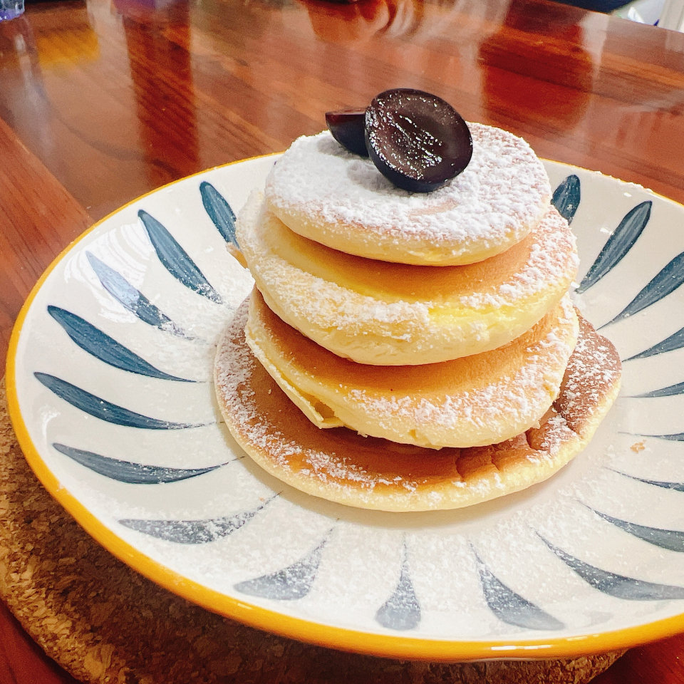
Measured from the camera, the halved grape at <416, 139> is 206 millimeters away.
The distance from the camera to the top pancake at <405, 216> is 195 millimeters.
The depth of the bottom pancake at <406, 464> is 212 millimeters.
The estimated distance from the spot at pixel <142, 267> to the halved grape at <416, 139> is 104 millimeters.
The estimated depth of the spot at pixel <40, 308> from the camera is 227 millimeters.
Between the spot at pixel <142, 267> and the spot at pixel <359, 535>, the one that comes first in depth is the spot at pixel <359, 535>.
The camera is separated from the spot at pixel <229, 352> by 249 millimeters.
